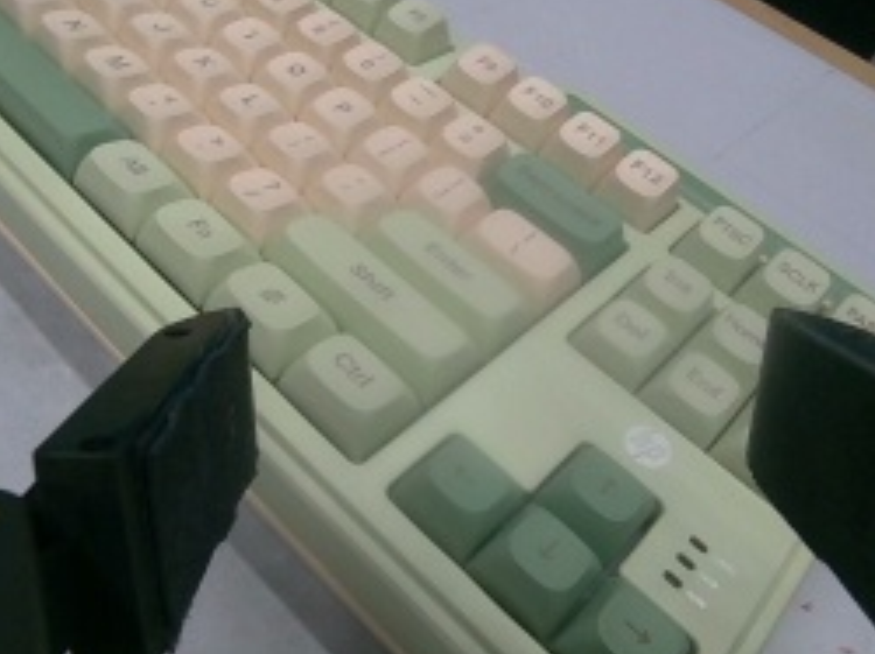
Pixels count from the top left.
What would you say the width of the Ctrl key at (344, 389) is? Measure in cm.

Around 2.3 cm across.

